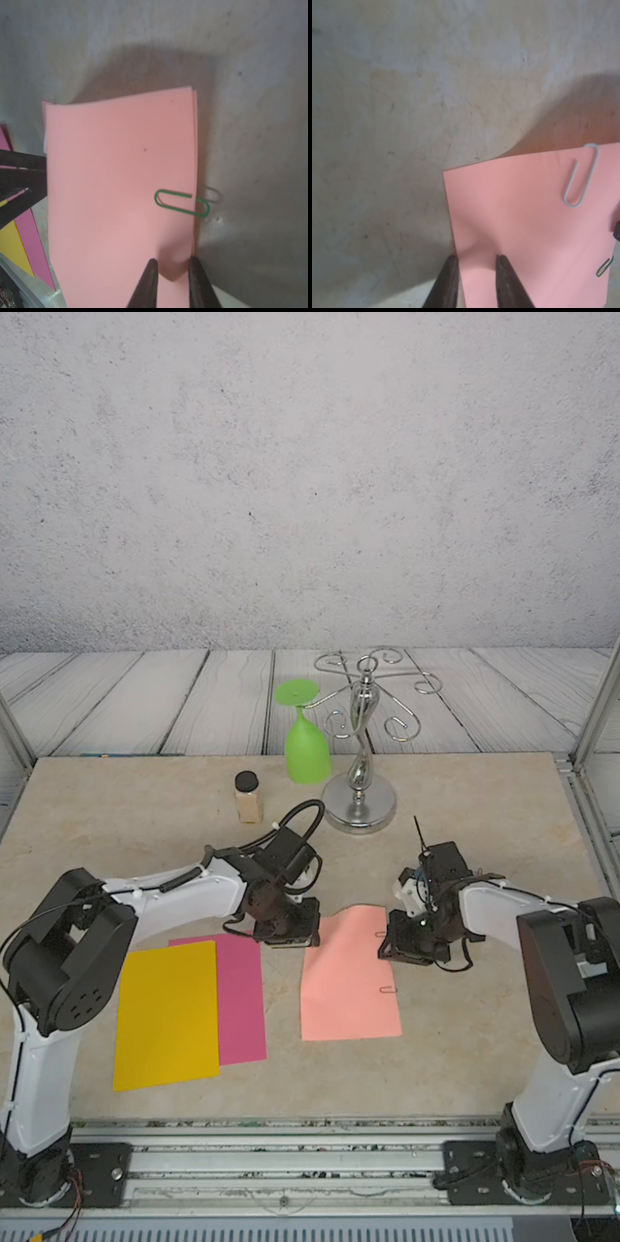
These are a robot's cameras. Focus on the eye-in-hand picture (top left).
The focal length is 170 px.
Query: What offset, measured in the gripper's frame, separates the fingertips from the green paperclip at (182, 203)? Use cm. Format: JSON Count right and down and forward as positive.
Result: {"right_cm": 0.3, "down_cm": -3.6, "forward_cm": 0.2}
